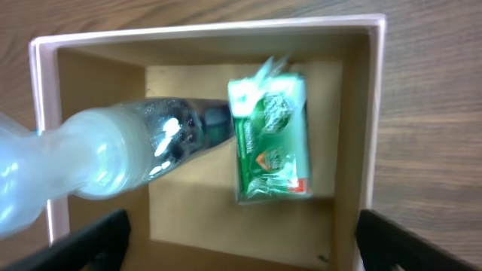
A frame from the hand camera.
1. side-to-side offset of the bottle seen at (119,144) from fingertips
To line the gripper up with the bottle seen at (119,144), it needs to move 5.2 centimetres to the left.
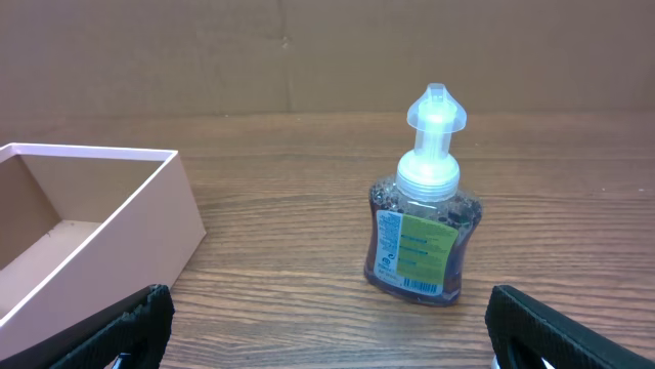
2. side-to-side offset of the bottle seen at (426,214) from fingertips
To line the gripper up with the bottle seen at (426,214), it needs to move 6.9 centimetres to the right.
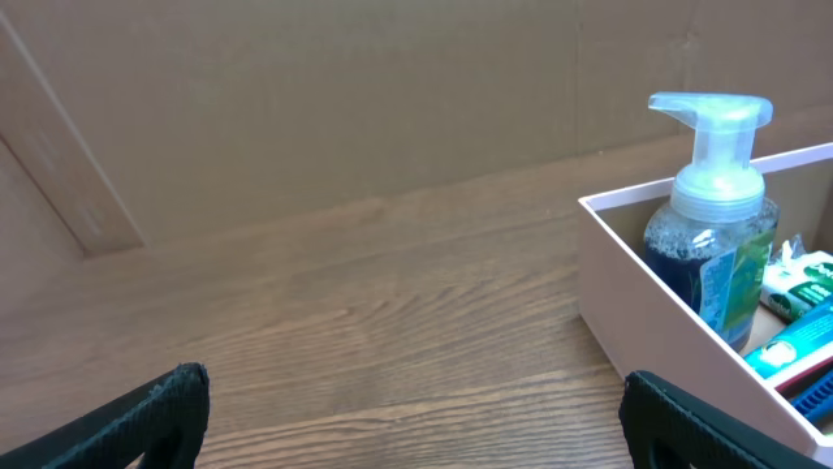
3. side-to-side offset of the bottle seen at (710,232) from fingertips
To line the gripper up with the bottle seen at (710,232), it needs to move 15.8 centimetres to the right.
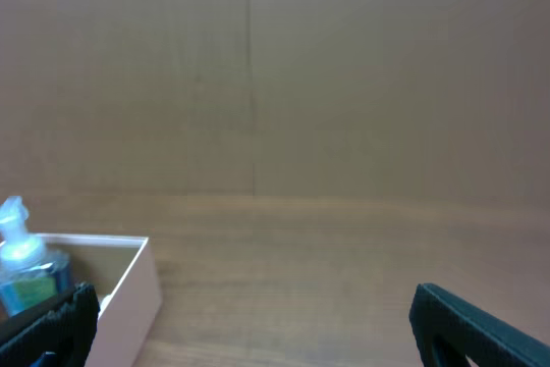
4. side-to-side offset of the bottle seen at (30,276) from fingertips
To line the gripper up with the bottle seen at (30,276), it needs to move 24.2 centimetres to the left.
